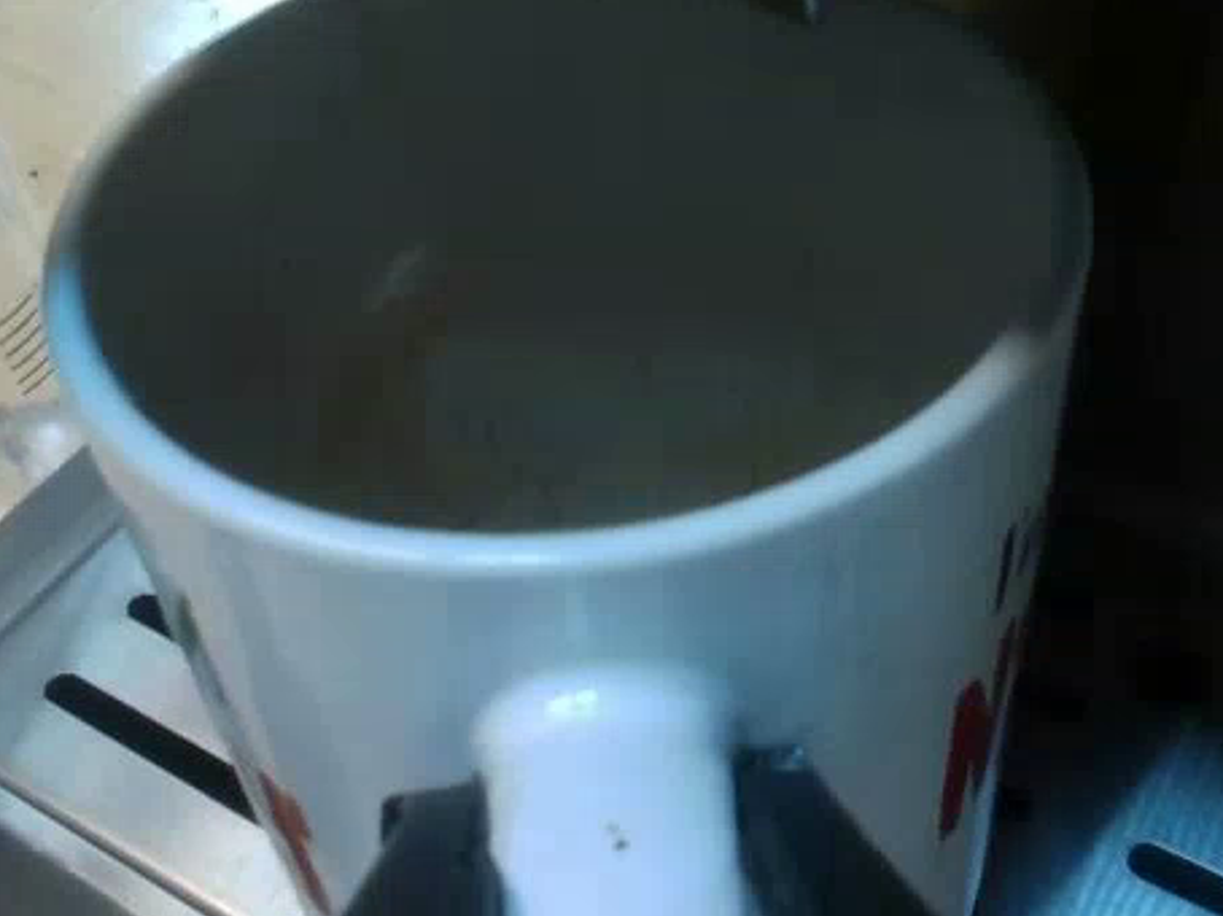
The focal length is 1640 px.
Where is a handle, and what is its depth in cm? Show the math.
Location: (604, 766)
Opposite edges: (505, 914), (744, 892)
Span in pixels = sqrt((744 - 505)^2 + (914 - 892)^2) = 240 px
True span ≈ 1.5 cm
Distance from the camera = focal length * true span / span in pixels = 1640 * 1.5 / 240 = 10.2 cm
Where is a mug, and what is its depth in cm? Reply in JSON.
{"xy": [561, 335], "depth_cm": 18.9}
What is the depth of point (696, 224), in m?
0.183
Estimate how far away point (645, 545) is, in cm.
11.5
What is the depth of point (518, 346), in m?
0.187
